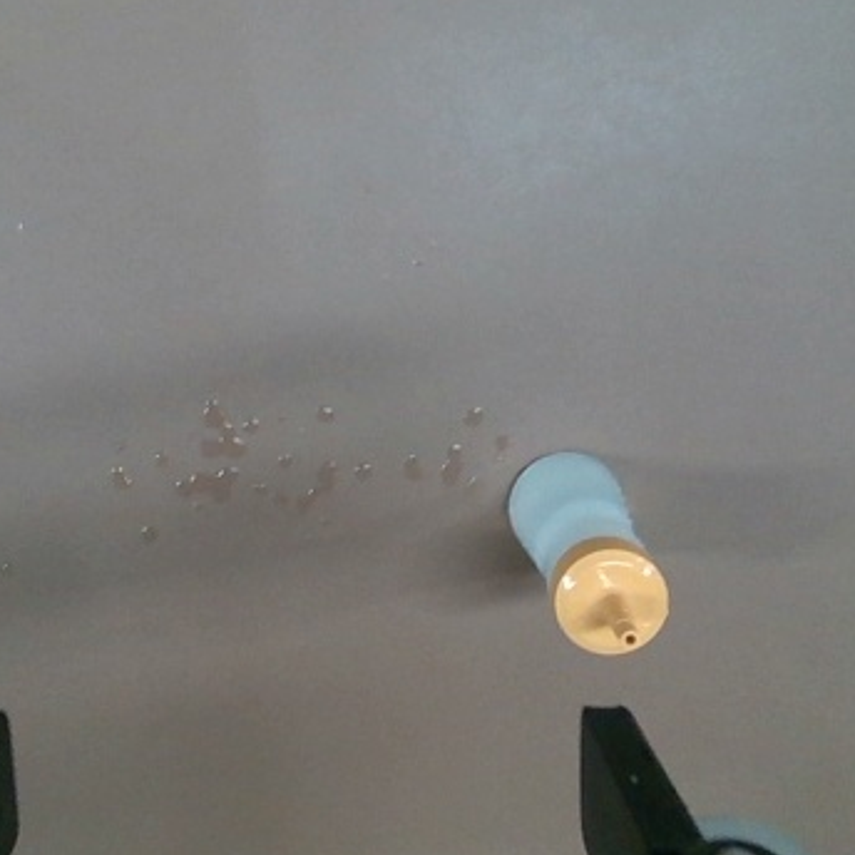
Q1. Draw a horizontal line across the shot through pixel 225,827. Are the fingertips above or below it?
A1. Above

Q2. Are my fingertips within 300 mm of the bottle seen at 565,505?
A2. No

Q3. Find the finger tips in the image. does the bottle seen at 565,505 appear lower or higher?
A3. Higher

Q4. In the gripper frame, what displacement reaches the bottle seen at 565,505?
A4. 124 mm to the right / 55 mm down / 358 mm forward

